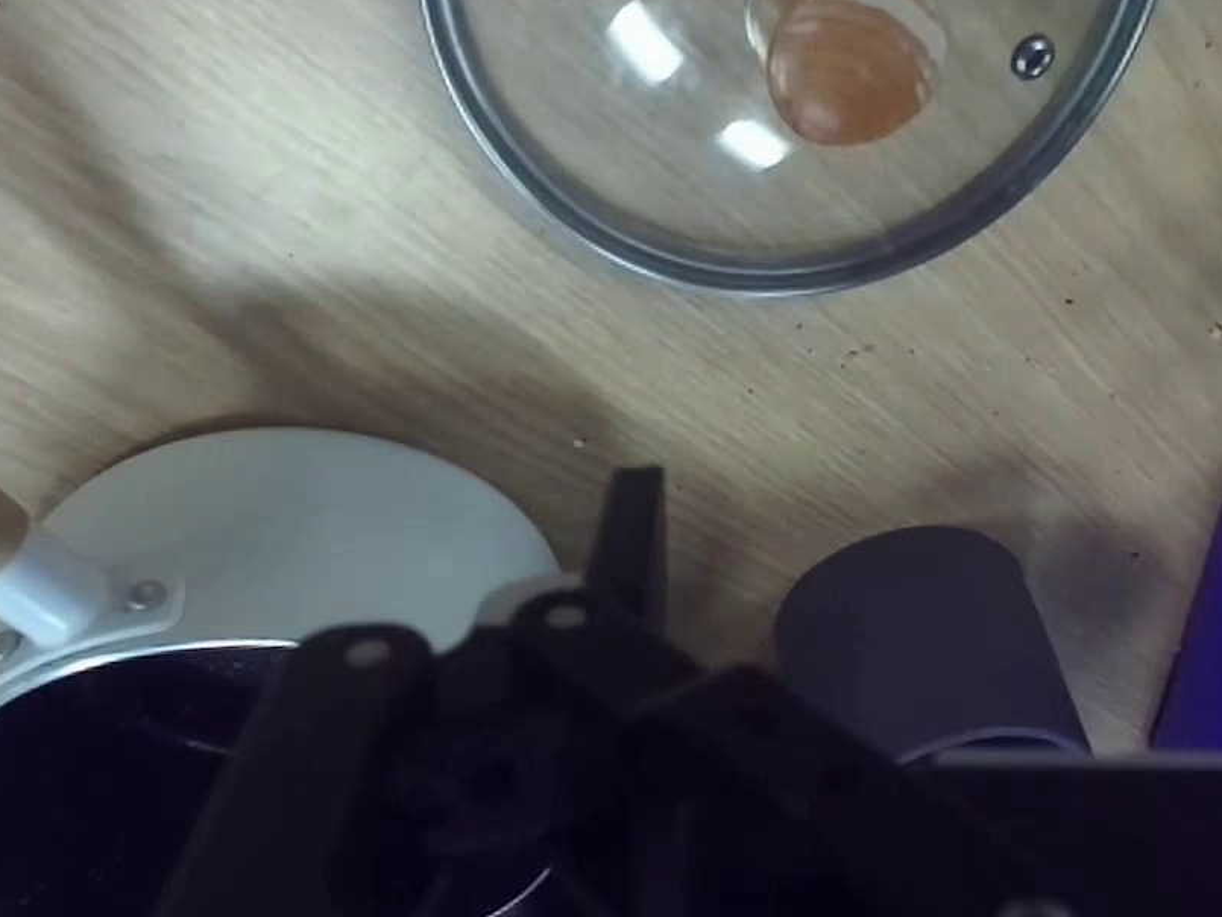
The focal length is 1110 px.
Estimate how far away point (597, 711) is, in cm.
10.1
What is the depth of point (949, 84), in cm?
28.0
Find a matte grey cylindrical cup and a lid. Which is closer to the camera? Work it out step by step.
Matte grey cylindrical cup: at (913, 645), depth: about 35.0 cm
Lid: at (785, 23), depth: about 22.9 cm
Compare the depths: 22.9 < 35.0
Closer: lid
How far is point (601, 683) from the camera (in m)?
0.103
